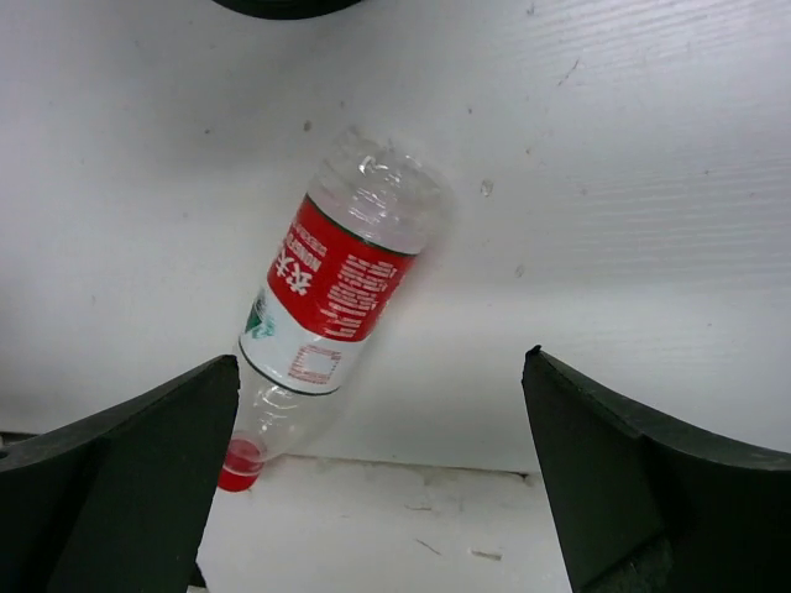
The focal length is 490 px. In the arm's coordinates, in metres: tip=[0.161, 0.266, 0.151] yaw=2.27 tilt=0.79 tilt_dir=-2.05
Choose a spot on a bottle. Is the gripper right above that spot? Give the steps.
Bottle: at (368, 213)
Where the gripper would land: (473, 300)
Gap right in the image ≈ -0.037 m
Gap up in the image ≈ 0.046 m
Image right, in the arm's axes = (cos(yaw), sin(yaw)) = (cos(2.27), sin(2.27)) = (-0.644, 0.765)
Image up, in the arm's axes = (-sin(yaw), cos(yaw)) = (-0.765, -0.644)
Move = gap right × image right + gap up × image up = -0.037 × (-0.644, 0.765) + 0.046 × (-0.765, -0.644) = (-0.011, -0.058) m
Goal = tip + move = (0.161, 0.266) + (-0.011, -0.058) = (0.150, 0.208) m
Distance to move = √((-0.011)² + (-0.058)²) = 0.059 m
Lined up (within 0.02 m)? 0.059 ≥ 0.02, so no
